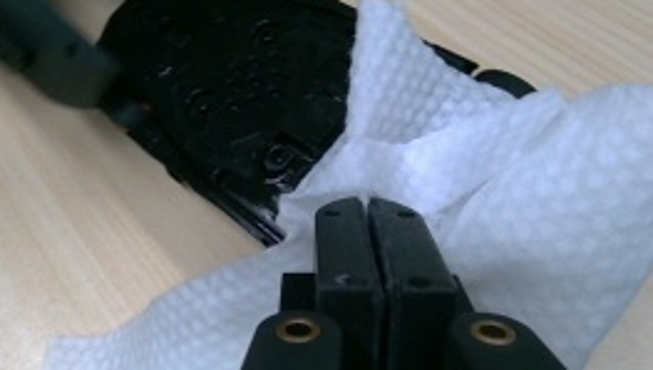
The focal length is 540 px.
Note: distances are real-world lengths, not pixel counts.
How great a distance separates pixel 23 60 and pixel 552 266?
13.5cm

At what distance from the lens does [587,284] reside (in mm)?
101

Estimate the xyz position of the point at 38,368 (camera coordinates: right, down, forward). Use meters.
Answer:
(-0.075, 0.048, 0.136)

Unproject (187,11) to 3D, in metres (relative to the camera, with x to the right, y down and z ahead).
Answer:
(-0.043, -0.054, 0.167)

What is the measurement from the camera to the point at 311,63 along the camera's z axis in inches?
6.02

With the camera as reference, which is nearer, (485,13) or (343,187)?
(343,187)

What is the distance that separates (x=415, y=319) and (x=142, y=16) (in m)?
0.14

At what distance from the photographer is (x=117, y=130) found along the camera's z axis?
0.18 metres

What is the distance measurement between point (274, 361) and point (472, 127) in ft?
0.27

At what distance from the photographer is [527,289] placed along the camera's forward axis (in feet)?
0.34

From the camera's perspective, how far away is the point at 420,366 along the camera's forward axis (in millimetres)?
73

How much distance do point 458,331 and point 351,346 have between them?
0.58 inches

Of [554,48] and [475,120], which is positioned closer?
[475,120]

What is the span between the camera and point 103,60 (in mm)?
139

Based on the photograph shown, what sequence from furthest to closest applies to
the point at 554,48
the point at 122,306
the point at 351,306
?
the point at 554,48, the point at 122,306, the point at 351,306

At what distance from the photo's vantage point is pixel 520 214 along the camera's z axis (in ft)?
0.34

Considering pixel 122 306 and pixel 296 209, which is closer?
pixel 296 209

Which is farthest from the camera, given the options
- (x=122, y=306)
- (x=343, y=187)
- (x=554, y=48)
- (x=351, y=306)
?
(x=554, y=48)

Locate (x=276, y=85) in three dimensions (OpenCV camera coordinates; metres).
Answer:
(-0.014, -0.027, 0.151)

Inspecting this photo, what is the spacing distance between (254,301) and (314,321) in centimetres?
4.7

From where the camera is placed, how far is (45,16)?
5.28 inches

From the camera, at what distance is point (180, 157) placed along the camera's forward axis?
0.480 ft
